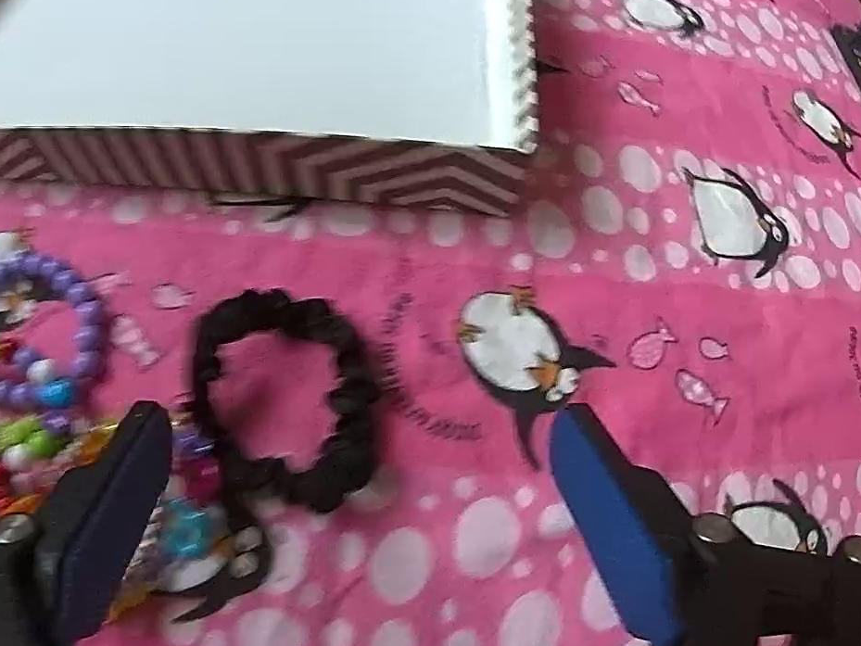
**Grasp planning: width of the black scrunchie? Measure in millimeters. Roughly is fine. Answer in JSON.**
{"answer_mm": 52}

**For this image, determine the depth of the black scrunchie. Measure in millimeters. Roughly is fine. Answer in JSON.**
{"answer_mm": 144}

